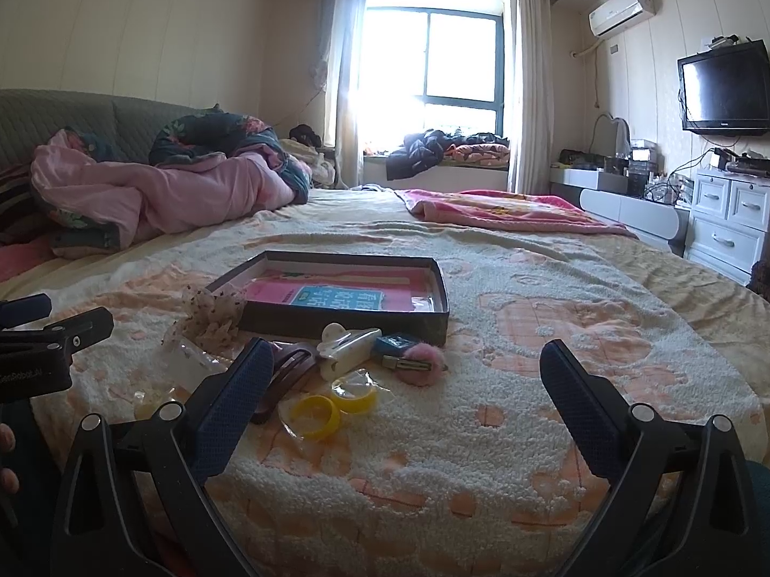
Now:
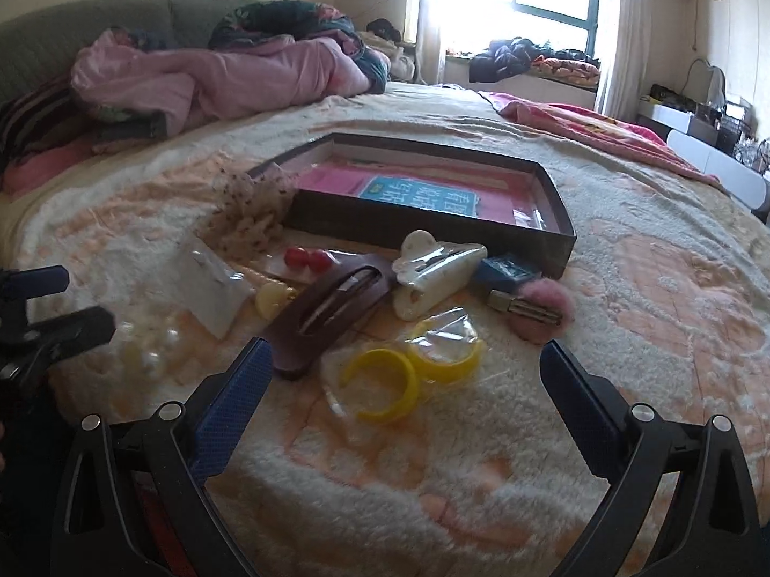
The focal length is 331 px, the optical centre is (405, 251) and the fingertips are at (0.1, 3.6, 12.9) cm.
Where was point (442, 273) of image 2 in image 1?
[349, 349]
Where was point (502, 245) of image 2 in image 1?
[394, 327]
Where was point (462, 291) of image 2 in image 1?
[367, 361]
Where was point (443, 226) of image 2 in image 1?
[352, 319]
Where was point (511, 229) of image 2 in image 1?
[398, 316]
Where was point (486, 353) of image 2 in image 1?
[382, 393]
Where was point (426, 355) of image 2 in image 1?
[342, 396]
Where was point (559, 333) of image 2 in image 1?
[434, 377]
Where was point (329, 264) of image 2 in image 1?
[275, 350]
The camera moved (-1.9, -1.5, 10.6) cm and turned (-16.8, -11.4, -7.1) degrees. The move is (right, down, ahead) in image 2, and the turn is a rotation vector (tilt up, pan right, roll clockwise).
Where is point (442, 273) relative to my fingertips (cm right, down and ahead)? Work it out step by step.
Same point in image 1: (349, 349)
Lens distortion: too large to triangulate
Depth ~ 19.3 cm
Right of the camera = (x - centre x) * depth / focal length = (442 - 405) * 19.3 / 331 = 2.2 cm
Down from the camera = (y - centre y) * depth / focal length = (273 - 251) * 19.3 / 331 = 1.3 cm
From the fingertips = (right, down, depth) - fingertips = (2.2, 1.3, 19.3) - (0.1, 3.6, 12.9) = (2.1, -2.3, 6.4) cm
Between the fingers? no
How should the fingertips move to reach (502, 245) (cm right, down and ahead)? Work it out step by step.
Same point in image 1: (394, 327)
Lens distortion: too large to triangulate
Depth ~ 23.9 cm
Right of the camera ~ 7.2 cm
Down from the camera ~ -0.4 cm
From the fingertips = (right, down, depth) - fingertips = (7.2, -0.4, 23.9) - (0.1, 3.6, 12.9) = (7.1, -4.0, 11.0) cm
Between the fingers? no
